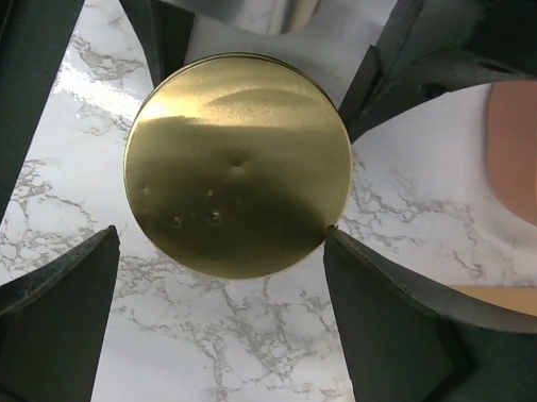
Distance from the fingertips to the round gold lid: 1.2 in.
